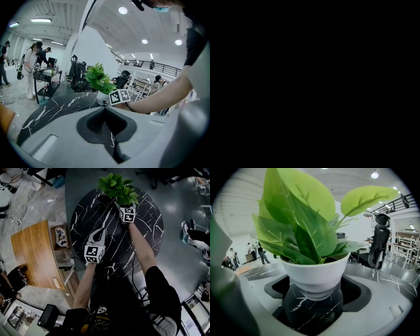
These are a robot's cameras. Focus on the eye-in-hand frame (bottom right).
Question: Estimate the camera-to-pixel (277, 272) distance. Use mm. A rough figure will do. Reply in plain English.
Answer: Looks like 170 mm.

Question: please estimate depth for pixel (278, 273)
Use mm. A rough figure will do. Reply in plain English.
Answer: I'd estimate 170 mm.

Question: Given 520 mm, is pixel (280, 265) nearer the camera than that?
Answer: Yes

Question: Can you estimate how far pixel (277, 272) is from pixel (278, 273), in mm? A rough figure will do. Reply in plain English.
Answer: They're about 3 mm apart.

